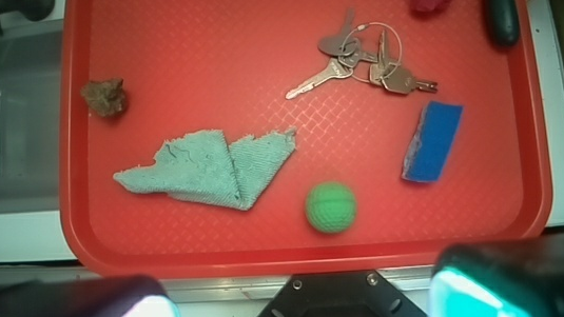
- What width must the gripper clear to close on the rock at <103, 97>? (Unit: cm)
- about 3cm
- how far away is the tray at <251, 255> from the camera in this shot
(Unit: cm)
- about 29cm
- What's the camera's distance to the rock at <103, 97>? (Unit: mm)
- about 272mm
